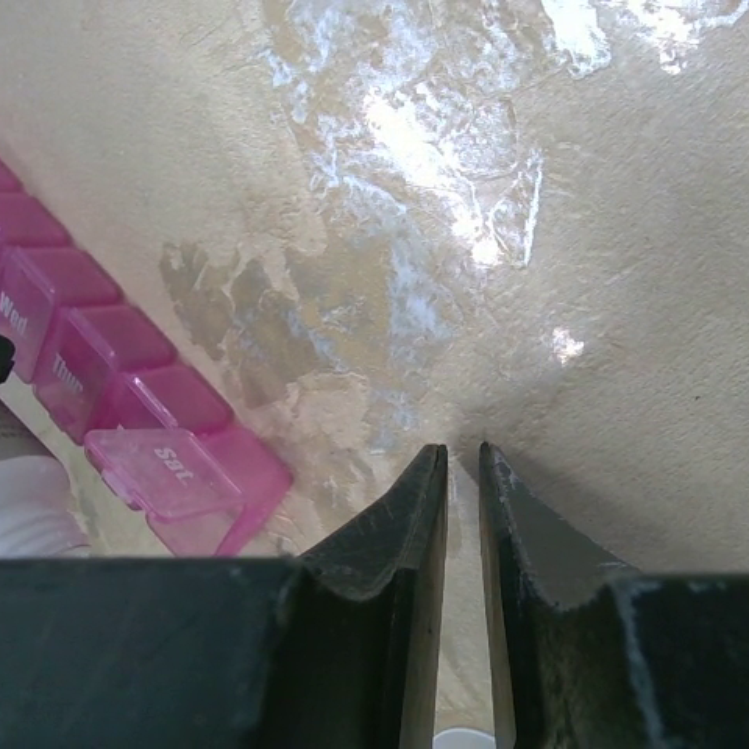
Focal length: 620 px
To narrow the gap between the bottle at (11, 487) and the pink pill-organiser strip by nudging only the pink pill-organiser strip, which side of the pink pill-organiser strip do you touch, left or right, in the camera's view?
Right
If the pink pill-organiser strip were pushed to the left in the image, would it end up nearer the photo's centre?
No
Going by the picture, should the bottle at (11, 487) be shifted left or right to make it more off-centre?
Left
